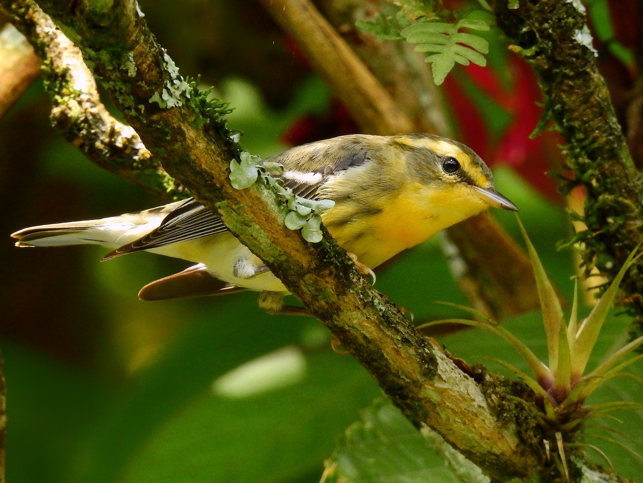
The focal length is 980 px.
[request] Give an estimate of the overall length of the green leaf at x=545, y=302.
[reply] 3.5 cm
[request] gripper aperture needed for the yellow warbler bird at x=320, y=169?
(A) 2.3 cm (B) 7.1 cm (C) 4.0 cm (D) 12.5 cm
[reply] C
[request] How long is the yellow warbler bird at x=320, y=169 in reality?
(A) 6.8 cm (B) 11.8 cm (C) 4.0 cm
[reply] B
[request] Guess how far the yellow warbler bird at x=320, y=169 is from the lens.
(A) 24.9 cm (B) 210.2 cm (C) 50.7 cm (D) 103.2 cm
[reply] A
